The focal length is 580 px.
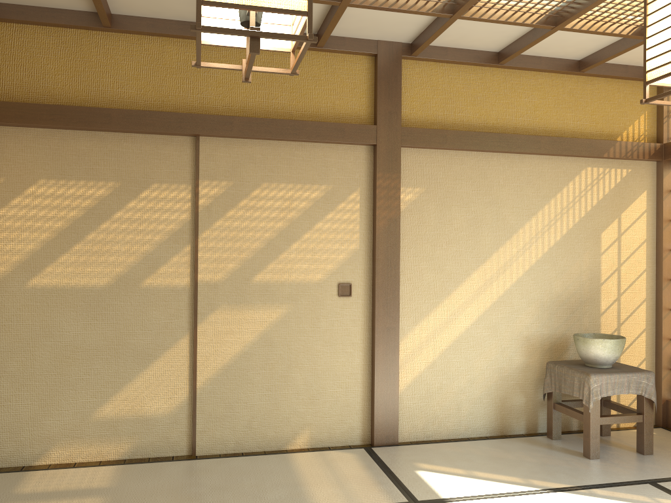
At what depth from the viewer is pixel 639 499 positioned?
3.36 m

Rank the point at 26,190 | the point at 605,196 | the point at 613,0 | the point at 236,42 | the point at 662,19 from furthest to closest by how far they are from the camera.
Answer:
the point at 605,196 → the point at 26,190 → the point at 613,0 → the point at 662,19 → the point at 236,42

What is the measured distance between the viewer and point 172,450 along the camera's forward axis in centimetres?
404

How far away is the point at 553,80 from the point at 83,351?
4100 mm

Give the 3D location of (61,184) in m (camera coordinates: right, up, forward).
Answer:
(-1.83, 0.45, 3.88)

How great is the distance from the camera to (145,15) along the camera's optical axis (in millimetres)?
3890

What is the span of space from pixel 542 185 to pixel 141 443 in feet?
11.8

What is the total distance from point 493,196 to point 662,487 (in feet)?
7.43

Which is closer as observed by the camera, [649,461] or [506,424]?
[649,461]

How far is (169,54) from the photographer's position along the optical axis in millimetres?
4018

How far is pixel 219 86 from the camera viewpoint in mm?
4095

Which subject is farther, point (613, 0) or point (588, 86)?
point (588, 86)

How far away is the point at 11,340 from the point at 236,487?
1772mm

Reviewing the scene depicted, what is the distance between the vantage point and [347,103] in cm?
431

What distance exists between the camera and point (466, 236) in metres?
4.52

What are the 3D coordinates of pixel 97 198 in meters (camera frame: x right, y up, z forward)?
(-1.61, 0.36, 3.93)

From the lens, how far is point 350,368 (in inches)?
170

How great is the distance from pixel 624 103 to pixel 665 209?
3.11 feet

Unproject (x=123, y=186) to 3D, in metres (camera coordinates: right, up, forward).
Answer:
(-1.45, 0.45, 3.97)

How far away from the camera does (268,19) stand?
1.32 m

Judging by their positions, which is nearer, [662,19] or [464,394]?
[662,19]

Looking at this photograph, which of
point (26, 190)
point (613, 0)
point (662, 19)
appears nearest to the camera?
point (662, 19)

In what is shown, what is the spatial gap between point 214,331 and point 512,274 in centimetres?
234
